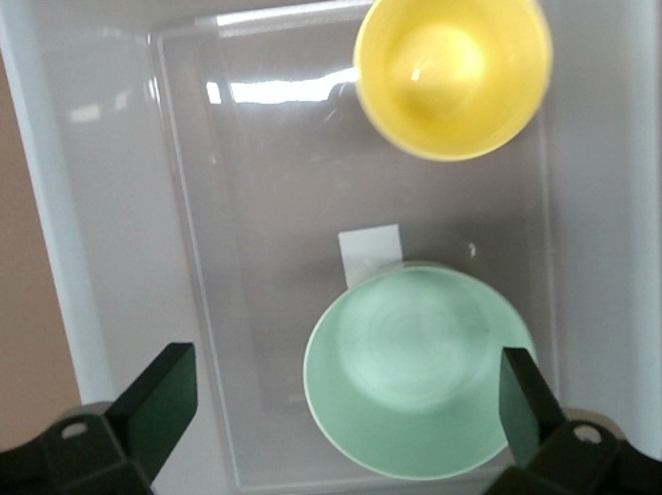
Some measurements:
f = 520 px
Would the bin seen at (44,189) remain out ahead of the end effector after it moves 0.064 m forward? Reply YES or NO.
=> NO
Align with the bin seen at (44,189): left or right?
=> left
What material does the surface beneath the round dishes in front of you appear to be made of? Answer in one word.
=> Plastic
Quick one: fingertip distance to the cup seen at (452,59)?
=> around 0.184 m
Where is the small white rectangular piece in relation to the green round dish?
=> The white piece is right next to the green dish, partly tucked behind its rim.
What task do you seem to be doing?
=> I seem to be reaching into a plastic bin to pick up a green bowl.
